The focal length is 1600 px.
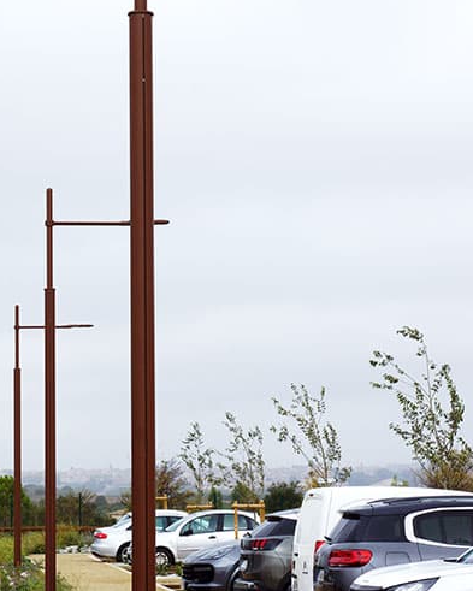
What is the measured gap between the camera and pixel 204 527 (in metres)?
39.5

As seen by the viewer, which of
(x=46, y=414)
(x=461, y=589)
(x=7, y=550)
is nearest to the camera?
(x=461, y=589)

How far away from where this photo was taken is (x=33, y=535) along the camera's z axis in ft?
188

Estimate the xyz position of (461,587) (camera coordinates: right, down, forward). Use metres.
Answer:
(2.28, 2.96, 16.21)

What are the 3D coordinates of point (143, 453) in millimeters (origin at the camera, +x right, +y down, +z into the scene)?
(-696, 1185, 12096)

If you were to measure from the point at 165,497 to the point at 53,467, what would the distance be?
22.7m

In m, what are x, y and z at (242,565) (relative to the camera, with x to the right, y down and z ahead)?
(0.10, 4.27, 25.49)

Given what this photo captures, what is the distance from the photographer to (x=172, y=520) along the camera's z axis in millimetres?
42138

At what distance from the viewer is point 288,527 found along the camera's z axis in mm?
23903

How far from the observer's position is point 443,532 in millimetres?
19129

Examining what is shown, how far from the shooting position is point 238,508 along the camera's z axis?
142ft

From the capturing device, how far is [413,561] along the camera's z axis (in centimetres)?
1868

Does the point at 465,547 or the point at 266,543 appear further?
the point at 266,543

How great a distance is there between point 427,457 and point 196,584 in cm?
1489

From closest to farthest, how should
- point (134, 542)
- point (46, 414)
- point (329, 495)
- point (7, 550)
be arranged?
point (134, 542)
point (329, 495)
point (46, 414)
point (7, 550)

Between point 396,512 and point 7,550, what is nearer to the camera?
point 396,512

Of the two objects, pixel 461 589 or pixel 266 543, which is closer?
pixel 461 589

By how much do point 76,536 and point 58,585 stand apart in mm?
30298

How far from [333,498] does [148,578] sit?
29.1 feet

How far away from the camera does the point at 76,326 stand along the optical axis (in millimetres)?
31465

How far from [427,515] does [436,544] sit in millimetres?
376

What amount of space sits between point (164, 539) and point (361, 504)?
20.6m

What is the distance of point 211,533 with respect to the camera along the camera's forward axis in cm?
3938
